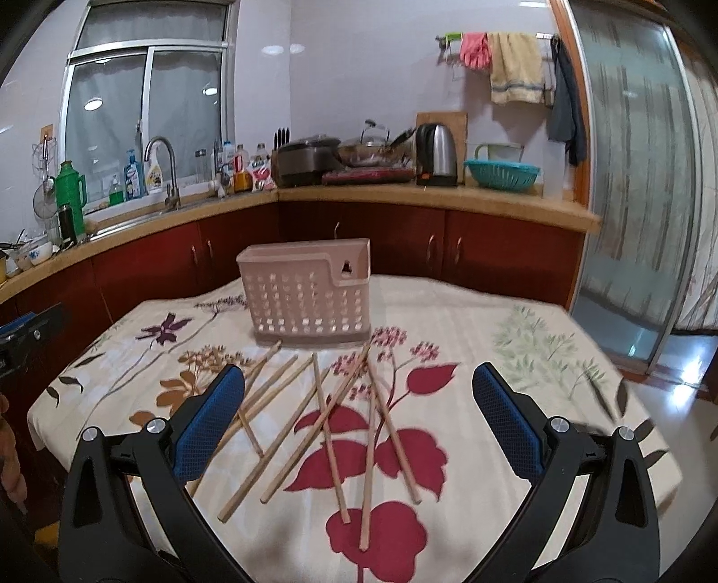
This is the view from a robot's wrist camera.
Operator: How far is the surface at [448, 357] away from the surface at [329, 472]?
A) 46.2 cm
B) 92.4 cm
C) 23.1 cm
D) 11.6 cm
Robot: C) 23.1 cm
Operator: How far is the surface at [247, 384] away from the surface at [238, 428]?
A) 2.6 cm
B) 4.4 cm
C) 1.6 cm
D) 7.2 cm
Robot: D) 7.2 cm
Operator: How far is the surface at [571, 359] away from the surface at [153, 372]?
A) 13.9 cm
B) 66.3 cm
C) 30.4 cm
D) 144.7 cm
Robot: B) 66.3 cm
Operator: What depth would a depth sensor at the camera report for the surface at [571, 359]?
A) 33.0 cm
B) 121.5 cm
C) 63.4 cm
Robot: A) 33.0 cm
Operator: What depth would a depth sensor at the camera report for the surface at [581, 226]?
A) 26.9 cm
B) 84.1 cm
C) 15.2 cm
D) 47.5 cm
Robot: D) 47.5 cm
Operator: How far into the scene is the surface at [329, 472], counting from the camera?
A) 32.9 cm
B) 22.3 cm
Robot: B) 22.3 cm
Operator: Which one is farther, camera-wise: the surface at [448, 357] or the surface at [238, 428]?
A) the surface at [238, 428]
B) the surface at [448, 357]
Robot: B) the surface at [448, 357]
